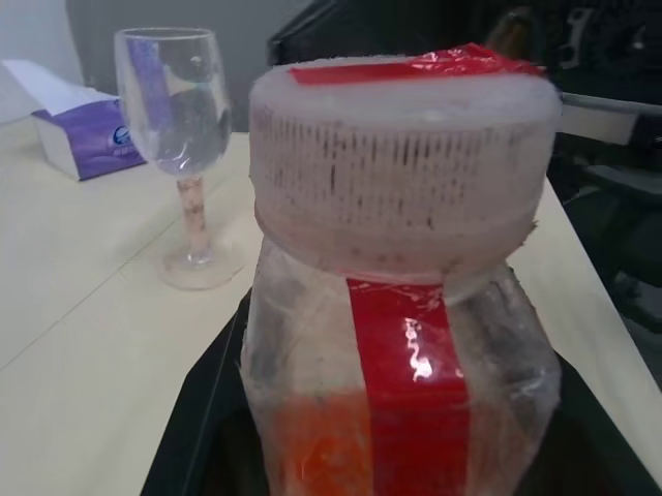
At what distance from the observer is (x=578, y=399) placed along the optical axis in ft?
0.21

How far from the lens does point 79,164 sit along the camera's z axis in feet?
1.48

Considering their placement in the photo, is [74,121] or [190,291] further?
[74,121]

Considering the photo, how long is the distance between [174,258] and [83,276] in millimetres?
69

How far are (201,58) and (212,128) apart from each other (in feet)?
0.14

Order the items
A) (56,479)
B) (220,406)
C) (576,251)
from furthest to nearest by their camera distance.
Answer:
(576,251) > (56,479) > (220,406)

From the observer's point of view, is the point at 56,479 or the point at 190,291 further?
the point at 190,291

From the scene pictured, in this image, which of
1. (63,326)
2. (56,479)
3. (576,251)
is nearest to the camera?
(56,479)

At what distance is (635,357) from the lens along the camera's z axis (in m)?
0.27

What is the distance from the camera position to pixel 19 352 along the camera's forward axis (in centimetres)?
25.2

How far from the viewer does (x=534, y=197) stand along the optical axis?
63 mm

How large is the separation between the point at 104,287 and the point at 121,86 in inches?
5.96

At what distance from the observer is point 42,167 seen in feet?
1.59

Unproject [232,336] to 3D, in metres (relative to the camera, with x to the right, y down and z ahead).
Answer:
(-0.017, 0.015, 0.070)

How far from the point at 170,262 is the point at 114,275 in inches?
1.70

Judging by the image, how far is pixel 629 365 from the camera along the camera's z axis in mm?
262

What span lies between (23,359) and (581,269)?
42.5cm

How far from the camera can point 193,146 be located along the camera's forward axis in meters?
0.26

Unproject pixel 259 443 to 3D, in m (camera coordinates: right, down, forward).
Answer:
(-0.011, 0.030, 0.063)

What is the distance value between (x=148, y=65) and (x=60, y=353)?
185 mm

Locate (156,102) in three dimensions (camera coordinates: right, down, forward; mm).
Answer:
(-105, -88, 240)

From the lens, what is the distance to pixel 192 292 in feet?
1.02
